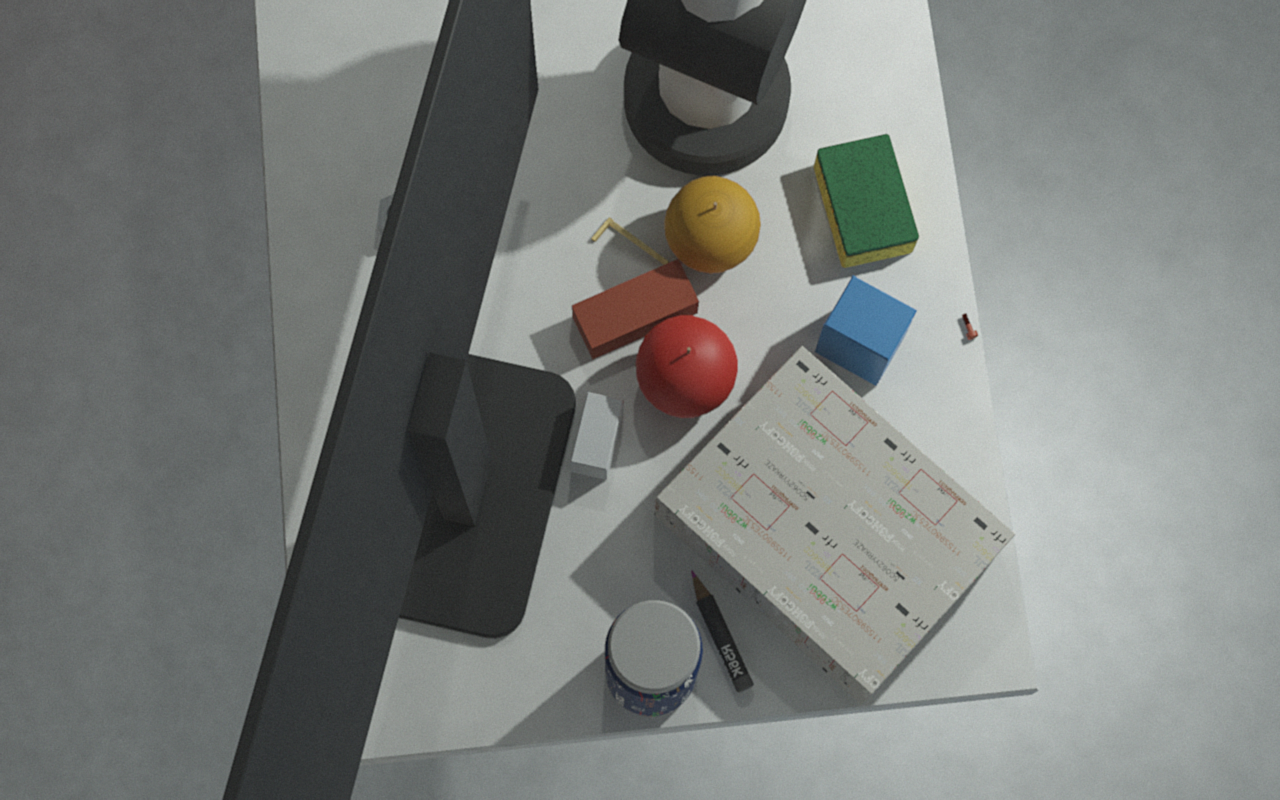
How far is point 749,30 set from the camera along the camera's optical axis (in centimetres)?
141.2

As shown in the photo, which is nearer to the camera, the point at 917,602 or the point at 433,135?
the point at 433,135

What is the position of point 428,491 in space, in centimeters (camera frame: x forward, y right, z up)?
(140.8, -15.5, -6.7)

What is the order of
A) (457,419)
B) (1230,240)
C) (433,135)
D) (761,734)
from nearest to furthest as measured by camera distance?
1. (433,135)
2. (457,419)
3. (761,734)
4. (1230,240)

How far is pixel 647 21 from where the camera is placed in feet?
4.696

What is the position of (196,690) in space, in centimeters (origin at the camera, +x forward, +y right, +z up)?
(237.3, -54.8, -35.9)

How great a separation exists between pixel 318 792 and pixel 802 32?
0.781m

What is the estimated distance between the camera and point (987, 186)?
2.570 metres

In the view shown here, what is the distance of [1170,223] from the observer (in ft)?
8.393

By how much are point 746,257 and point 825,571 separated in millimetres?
268

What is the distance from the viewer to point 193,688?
2374 mm

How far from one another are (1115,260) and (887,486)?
118.9cm

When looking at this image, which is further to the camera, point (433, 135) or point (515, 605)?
point (515, 605)

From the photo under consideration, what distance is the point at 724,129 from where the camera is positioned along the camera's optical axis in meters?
1.577

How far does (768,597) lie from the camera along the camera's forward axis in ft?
4.734

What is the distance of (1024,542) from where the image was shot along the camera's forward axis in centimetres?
243.7

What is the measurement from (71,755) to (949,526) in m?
1.332
